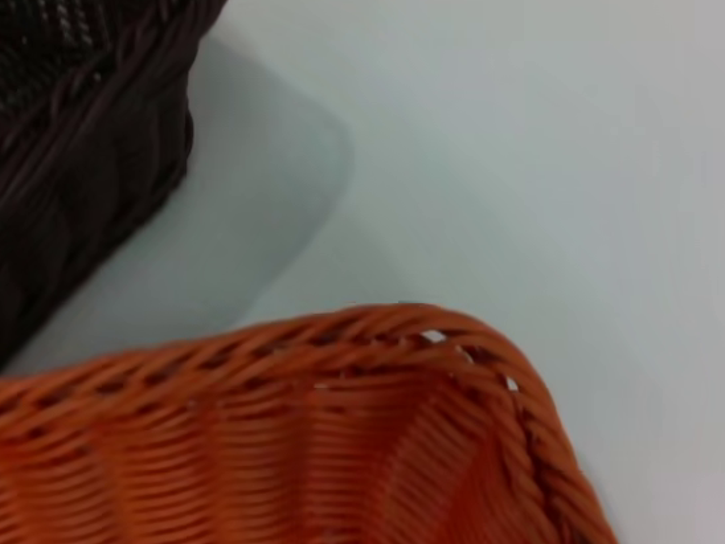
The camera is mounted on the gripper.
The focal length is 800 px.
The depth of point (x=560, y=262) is 30.3 centimetres.
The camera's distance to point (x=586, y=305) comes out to 29.4 centimetres.
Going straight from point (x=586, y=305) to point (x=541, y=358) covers 2.8 centimetres.
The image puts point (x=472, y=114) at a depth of 33.6 centimetres.
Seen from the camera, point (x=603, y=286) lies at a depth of 29.8 centimetres.
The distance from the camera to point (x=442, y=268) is 30.0 centimetres.
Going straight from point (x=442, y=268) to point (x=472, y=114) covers 7.5 centimetres.
